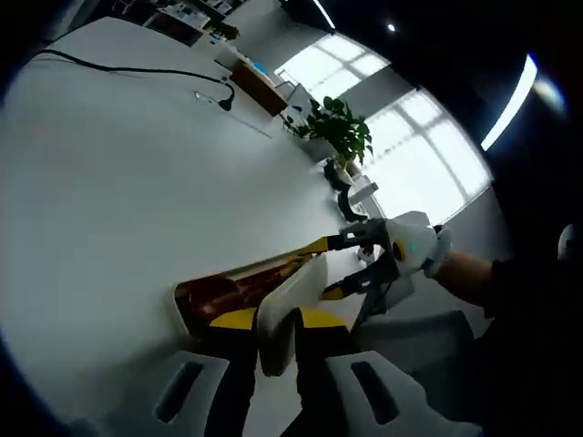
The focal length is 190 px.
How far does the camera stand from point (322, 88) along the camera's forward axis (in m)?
2.93

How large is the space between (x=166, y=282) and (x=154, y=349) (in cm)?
6.0

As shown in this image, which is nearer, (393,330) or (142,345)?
(142,345)

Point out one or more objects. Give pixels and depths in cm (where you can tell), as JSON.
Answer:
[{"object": "white table", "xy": [117, 183]}, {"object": "brown wooden spoon", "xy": [219, 292], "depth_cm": 14.5}, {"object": "case", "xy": [187, 309], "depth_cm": 12.1}]

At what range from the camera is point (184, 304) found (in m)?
0.12

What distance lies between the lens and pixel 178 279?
0.480 ft

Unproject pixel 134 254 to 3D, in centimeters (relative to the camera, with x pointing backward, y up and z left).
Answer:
(-12.3, -2.9, 12.4)

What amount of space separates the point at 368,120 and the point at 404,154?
2.487 feet

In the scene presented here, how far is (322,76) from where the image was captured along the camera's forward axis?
2.94m

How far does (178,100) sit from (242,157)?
183mm

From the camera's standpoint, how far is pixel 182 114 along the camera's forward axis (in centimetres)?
27.1

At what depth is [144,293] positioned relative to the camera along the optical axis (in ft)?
0.38

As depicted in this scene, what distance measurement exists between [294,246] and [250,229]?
101 millimetres

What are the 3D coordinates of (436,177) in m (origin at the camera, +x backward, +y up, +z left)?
(-1.965, 0.574, -2.078)

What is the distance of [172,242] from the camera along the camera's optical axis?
161 mm

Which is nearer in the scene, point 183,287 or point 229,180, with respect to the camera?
point 183,287

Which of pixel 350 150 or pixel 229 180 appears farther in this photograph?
pixel 350 150

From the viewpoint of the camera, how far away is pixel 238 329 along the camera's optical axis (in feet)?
0.26
